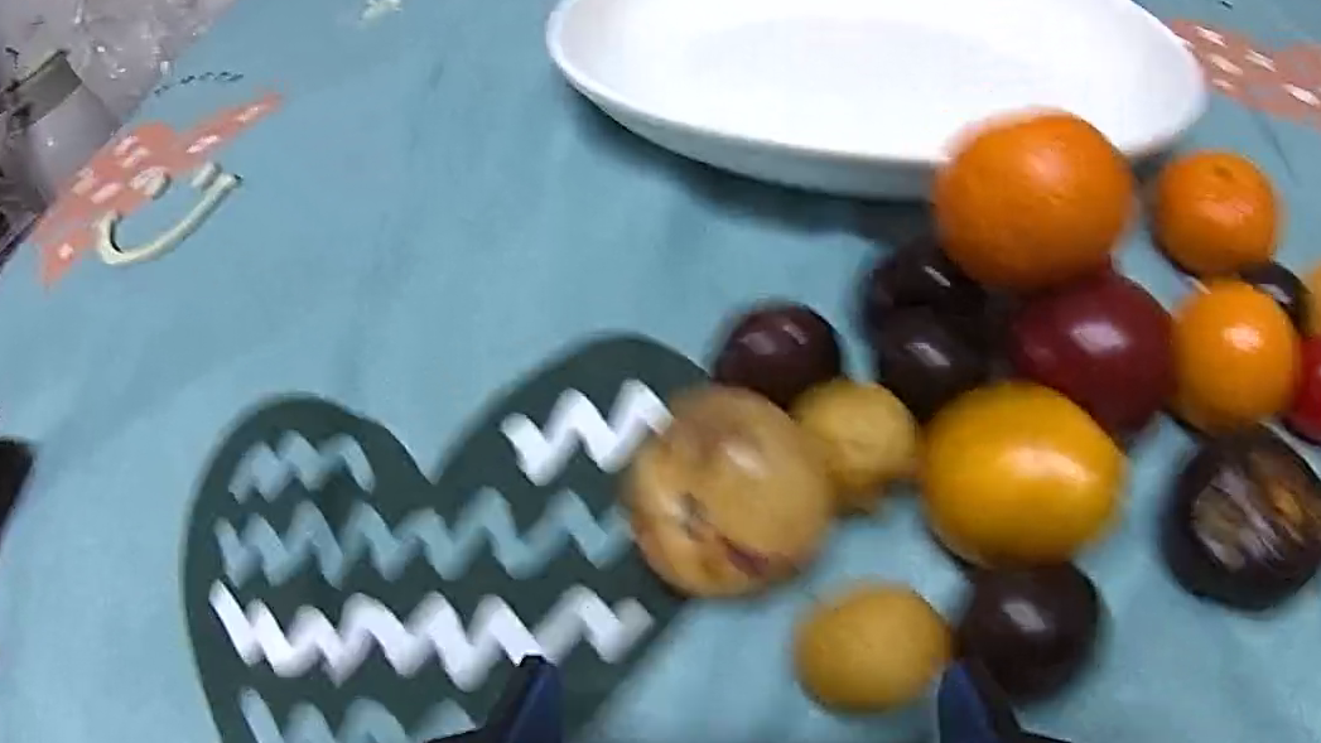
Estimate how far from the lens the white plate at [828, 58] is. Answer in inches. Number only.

11.3

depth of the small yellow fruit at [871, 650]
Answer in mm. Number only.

132

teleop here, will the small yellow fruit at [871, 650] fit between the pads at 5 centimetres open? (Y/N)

Y

